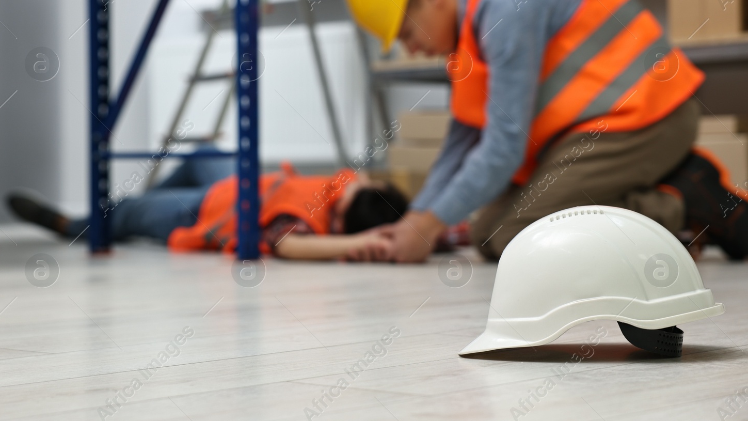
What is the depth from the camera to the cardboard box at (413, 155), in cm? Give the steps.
Opposite edges: (387, 149), (438, 154)
Real span parallel to the image plane ~ 18.9 cm
Span in the image = sqrt((438 - 387)**2 + (154 - 149)**2) = 51 px
Focal length ~ 980 px
Depth = focal length * real span / span in the image = 980 * 18.9 / 51 = 363.2 cm
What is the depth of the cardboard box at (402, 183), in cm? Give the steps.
Opposite edges: (368, 173), (426, 177)
Real span parallel to the image plane ~ 20.2 cm
Span in the image = sqrt((426 - 368)**2 + (177 - 173)**2) = 58 px
Depth = focal length * real span / span in the image = 980 * 20.2 / 58 = 341.3 cm
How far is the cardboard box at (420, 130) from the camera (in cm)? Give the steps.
Opposite edges: (398, 119), (451, 119)
Real span parallel to the image plane ~ 19.2 cm
Span in the image = 451 - 398 = 53 px
Depth = focal length * real span / span in the image = 980 * 19.2 / 53 = 355.0 cm
